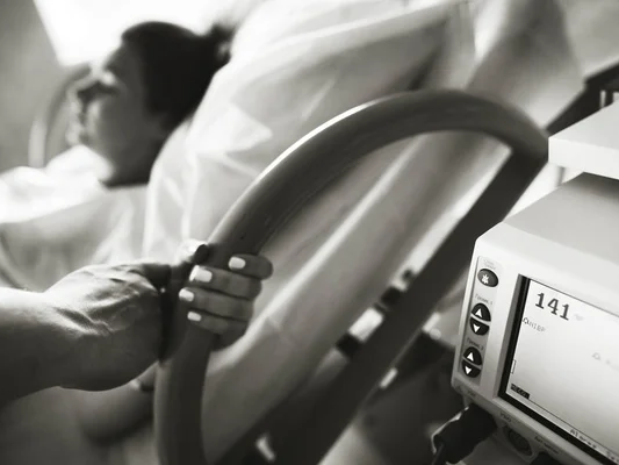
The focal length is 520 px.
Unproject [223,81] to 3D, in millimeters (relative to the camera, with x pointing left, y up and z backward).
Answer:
(105, 184, -635)

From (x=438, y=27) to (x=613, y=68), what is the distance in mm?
361

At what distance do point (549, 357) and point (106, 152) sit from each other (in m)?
0.81

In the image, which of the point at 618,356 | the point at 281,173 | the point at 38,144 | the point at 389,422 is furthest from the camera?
the point at 38,144

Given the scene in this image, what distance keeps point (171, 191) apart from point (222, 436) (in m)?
0.36

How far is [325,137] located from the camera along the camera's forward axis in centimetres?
45

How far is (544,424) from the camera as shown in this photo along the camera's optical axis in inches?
17.1

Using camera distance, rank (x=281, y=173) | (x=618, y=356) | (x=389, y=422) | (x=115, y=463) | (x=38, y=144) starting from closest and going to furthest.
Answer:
(x=618, y=356)
(x=281, y=173)
(x=115, y=463)
(x=389, y=422)
(x=38, y=144)

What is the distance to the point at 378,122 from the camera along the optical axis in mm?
473

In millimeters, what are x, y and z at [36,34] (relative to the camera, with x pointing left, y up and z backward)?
(742, 539, -1420)

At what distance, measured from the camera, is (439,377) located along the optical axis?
0.90 m

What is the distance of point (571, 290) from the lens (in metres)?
0.37

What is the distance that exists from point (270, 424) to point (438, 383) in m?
0.35

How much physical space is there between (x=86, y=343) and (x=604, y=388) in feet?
1.33

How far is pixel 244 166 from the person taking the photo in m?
0.60

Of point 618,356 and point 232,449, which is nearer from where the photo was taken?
point 618,356

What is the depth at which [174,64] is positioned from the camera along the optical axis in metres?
0.91

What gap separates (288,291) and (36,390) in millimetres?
268

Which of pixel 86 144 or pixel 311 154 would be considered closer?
pixel 311 154

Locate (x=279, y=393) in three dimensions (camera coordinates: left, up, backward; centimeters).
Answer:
(4, -19, -62)

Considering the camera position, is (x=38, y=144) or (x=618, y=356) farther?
(x=38, y=144)

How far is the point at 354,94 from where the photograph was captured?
1.92ft

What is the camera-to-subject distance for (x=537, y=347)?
1.37ft
